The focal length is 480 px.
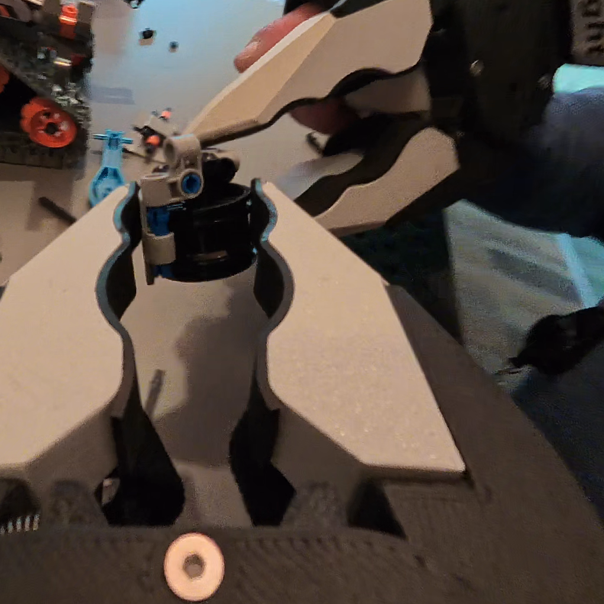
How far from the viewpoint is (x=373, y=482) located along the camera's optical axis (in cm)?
6.9

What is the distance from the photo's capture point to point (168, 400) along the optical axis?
0.759 ft

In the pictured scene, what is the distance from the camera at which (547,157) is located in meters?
0.343

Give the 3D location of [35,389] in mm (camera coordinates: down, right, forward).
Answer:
(13, -40, 68)

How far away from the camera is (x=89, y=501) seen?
58 mm

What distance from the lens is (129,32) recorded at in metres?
0.443

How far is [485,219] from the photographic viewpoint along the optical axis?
2.717 meters

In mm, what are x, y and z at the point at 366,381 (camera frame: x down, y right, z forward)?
(11, 9, 80)

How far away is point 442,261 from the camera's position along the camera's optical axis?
0.355m

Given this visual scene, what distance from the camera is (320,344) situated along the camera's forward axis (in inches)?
3.34

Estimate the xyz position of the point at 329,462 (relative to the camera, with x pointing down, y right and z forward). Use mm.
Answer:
(21, 3, 71)

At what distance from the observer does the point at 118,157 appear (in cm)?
30.1
